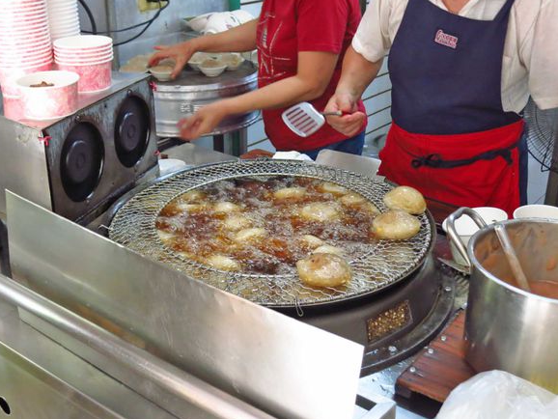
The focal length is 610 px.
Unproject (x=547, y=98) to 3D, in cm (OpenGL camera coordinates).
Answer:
(91, 37, -207)

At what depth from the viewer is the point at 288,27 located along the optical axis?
2740mm

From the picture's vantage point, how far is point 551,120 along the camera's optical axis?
2920mm

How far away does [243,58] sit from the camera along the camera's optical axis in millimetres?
3614

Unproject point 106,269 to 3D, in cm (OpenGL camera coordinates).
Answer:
(-33, -12, -118)

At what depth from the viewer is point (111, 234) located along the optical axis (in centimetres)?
150

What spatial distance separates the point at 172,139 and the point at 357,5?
1.19 meters

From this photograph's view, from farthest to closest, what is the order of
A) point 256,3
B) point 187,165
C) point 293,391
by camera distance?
point 256,3 → point 187,165 → point 293,391

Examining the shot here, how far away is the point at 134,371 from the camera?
43.2 inches

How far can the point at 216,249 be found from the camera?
5.01 feet

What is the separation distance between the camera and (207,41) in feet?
10.8

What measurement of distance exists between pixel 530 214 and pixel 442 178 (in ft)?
1.99

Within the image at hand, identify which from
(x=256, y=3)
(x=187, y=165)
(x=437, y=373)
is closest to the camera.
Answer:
(x=437, y=373)

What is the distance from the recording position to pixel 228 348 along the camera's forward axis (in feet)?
3.45

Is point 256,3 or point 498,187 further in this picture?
point 256,3

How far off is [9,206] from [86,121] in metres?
0.32

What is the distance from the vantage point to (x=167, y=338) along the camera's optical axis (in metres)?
1.15

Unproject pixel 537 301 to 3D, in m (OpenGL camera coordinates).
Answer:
(0.43, -0.16, -1.03)

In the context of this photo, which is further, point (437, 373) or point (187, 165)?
point (187, 165)

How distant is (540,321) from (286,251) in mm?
648

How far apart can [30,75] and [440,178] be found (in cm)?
146

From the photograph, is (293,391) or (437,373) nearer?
(293,391)

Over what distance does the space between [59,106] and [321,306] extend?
78 cm
